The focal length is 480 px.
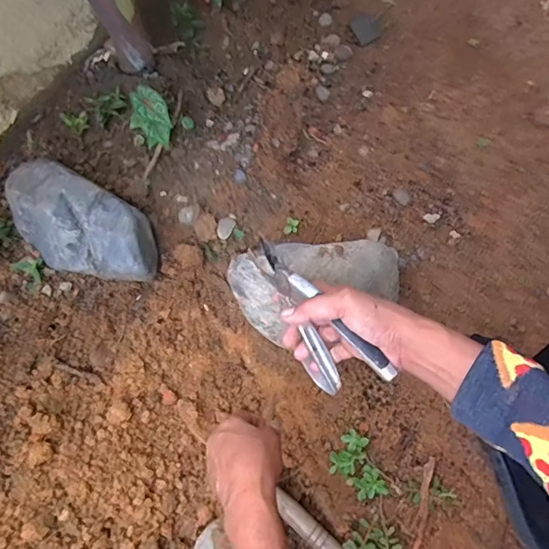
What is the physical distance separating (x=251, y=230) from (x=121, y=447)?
12.87 inches

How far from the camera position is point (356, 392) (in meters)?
0.623

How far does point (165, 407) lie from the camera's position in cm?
63.1

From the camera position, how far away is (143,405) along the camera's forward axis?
62.1 cm

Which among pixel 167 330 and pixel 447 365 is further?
pixel 167 330

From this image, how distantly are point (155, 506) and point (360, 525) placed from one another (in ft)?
0.772

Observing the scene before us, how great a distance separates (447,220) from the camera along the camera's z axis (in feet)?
2.346

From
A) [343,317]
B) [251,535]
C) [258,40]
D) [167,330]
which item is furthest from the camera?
[258,40]

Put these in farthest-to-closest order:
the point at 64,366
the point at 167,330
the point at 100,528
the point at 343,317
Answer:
the point at 167,330 > the point at 64,366 > the point at 100,528 > the point at 343,317

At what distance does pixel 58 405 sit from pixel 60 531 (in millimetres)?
146

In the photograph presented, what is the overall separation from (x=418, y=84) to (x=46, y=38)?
1.889 feet

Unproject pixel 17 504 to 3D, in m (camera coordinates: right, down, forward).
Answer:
(-0.276, 0.247, 0.515)

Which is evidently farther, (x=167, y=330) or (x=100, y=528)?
(x=167, y=330)

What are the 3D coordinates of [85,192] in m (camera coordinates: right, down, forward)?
(-0.228, -0.099, 0.578)

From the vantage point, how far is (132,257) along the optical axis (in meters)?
0.574

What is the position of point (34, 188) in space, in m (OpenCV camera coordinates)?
(-0.297, -0.107, 0.595)

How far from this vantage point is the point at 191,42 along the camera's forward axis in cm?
82.0

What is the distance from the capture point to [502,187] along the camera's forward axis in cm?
74.6

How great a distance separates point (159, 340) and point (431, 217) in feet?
1.411

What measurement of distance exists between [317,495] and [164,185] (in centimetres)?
46.2

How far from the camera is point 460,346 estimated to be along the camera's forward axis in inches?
15.07

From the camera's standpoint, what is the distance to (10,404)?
582 millimetres

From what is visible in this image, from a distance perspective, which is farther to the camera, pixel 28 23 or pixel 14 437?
pixel 28 23
